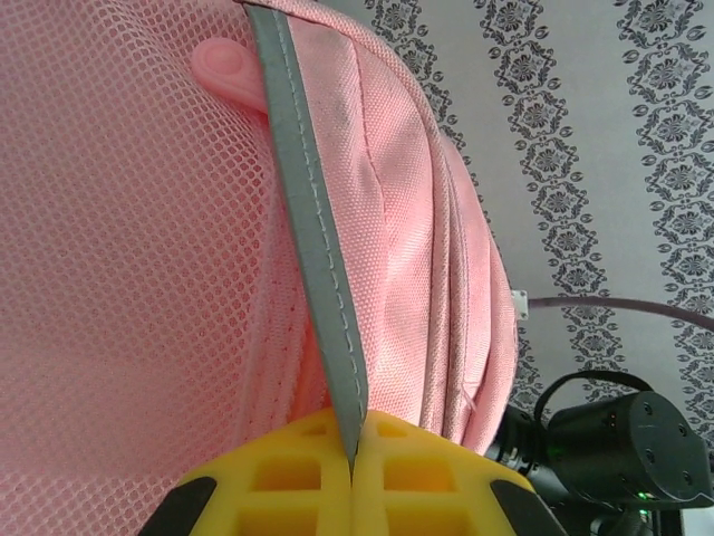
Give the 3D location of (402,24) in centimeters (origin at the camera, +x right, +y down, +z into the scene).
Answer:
(6.8, -32.2, 56.6)

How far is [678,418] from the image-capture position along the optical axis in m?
0.25

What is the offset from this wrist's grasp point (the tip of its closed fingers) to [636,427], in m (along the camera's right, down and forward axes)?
(0.152, 0.048, 0.137)

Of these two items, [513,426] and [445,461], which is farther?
[513,426]

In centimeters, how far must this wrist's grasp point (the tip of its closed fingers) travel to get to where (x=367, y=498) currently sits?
3.5

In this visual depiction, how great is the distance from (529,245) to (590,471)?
1.432ft

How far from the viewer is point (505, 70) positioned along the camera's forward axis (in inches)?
21.12

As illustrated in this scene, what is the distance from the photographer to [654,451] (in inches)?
8.99

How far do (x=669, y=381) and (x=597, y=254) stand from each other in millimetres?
234

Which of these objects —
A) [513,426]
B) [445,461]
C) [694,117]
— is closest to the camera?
[445,461]

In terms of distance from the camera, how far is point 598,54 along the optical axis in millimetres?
482

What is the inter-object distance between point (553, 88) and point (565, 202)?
14.8cm

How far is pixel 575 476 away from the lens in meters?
0.26

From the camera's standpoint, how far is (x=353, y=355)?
79mm

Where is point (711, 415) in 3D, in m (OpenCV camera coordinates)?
(0.532, 0.212, 0.639)

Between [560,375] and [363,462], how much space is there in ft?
2.50

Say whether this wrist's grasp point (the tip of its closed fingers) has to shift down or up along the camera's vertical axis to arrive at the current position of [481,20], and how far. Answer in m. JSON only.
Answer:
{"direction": "up", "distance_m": 0.335}

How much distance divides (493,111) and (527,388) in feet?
1.58

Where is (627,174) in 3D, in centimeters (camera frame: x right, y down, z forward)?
(33.9, -11.8, 53.0)

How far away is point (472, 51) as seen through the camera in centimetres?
54.3

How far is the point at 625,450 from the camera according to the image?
0.23 meters

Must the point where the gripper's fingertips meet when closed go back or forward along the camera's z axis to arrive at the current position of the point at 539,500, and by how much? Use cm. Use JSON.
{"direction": "back", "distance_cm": 3.5}

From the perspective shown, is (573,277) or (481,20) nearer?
(481,20)

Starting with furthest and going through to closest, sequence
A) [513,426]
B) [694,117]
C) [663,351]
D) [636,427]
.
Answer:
[663,351] → [694,117] → [513,426] → [636,427]

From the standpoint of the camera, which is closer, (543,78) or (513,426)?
(513,426)

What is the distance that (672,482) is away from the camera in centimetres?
22.4
